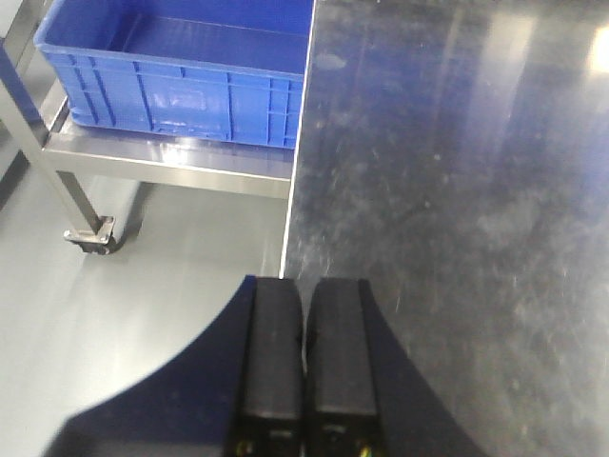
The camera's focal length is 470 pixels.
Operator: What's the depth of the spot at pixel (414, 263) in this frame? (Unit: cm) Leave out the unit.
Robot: 27.3
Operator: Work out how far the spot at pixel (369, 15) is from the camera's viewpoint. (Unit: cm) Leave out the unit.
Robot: 40.4
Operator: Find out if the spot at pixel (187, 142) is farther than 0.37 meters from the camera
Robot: yes
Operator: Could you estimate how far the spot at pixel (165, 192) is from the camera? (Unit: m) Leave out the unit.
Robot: 1.312
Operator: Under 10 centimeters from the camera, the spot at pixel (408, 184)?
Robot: no
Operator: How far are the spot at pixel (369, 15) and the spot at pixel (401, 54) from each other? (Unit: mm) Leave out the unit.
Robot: 53
